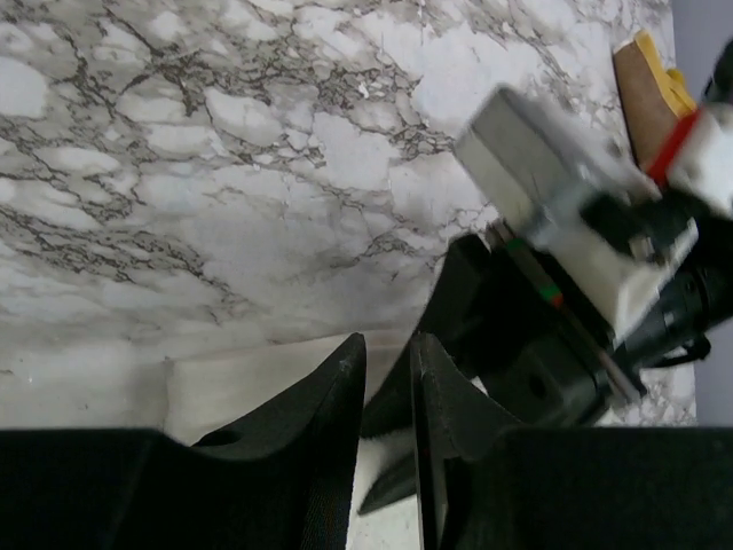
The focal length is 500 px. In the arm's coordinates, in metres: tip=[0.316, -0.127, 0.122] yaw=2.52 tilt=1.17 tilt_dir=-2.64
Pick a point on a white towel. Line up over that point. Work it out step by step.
White towel: pixel (243, 379)
Where the gripper would land: (218, 338)
Offset right in the image ≈ 0.001 m
Offset up in the image ≈ -0.017 m
Image right, in the arm's axes = (cos(yaw), sin(yaw)) = (cos(2.52), sin(2.52)) = (-0.813, 0.582)
Image up, in the arm's axes = (-sin(yaw), cos(yaw)) = (-0.582, -0.813)
Move = offset right · image right + offset up · image up = 0.001 · (-0.813, 0.582) + (-0.017) · (-0.582, -0.813) = (0.009, 0.014) m
Goal = tip + move = (0.316, -0.127) + (0.009, 0.014) = (0.325, -0.113) m
Distance to move = √(0.009² + 0.014²) = 0.017 m
Lined up before the move (within 0.02 m)? 0.017 < 0.02, so yes
